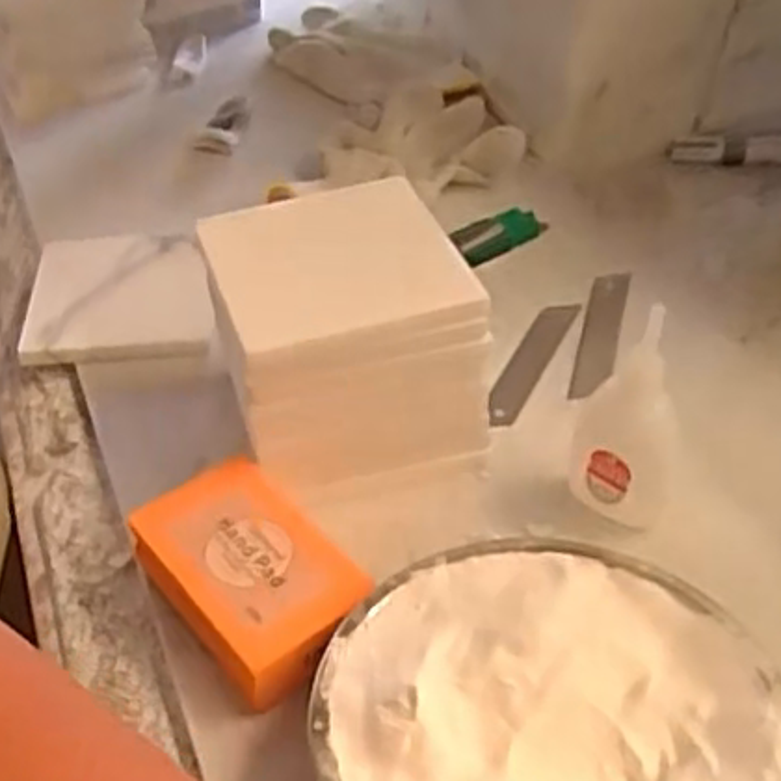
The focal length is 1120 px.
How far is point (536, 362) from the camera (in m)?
0.552
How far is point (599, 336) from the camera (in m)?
0.561
